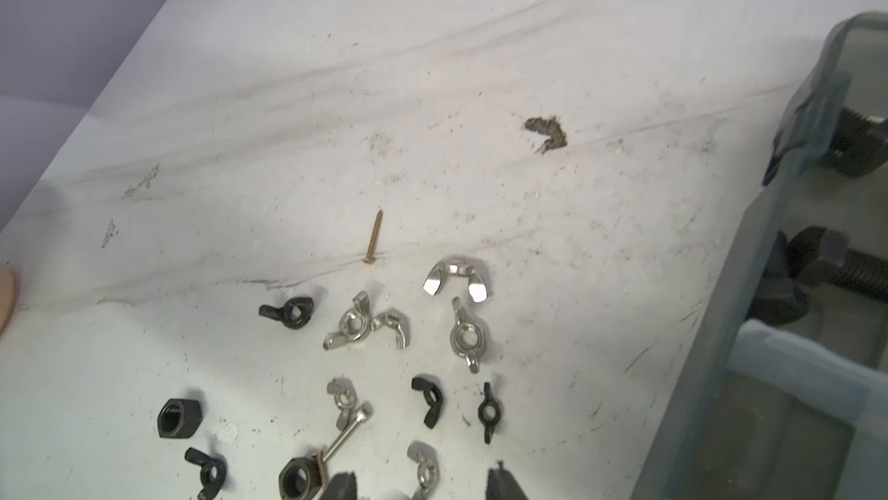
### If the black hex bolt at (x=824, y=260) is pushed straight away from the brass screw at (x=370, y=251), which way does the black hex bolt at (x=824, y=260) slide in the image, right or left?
right

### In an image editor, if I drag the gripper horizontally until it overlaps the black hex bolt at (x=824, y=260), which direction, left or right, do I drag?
right

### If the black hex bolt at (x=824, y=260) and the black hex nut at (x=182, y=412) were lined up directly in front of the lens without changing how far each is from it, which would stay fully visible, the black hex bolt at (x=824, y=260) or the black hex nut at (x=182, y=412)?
the black hex bolt

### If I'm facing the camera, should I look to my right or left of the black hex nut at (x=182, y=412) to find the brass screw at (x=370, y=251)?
left

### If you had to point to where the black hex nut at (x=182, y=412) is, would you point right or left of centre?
left

